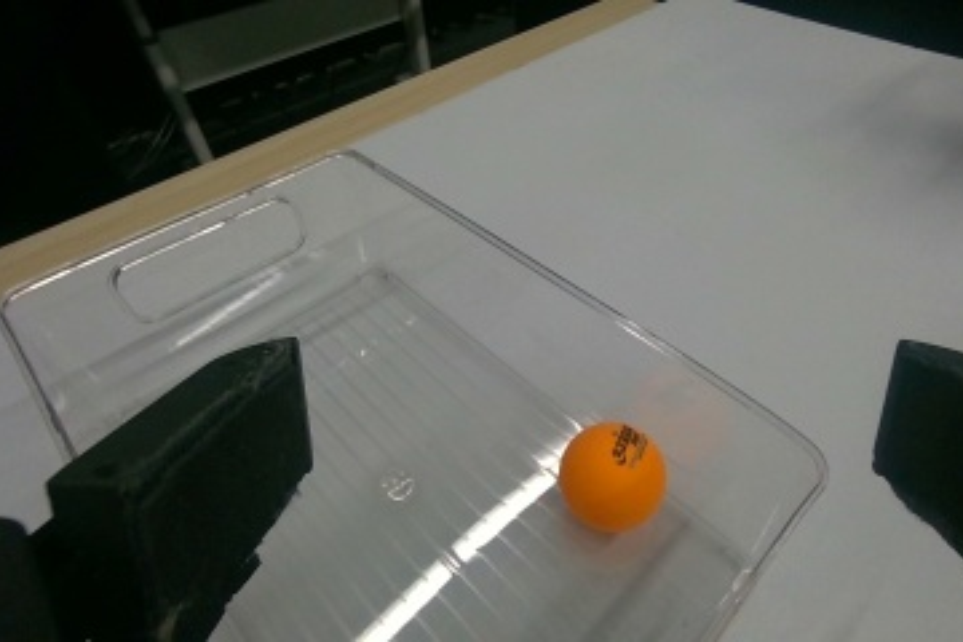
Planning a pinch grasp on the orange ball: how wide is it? about 1.5 inches
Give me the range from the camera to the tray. about 11.7 inches
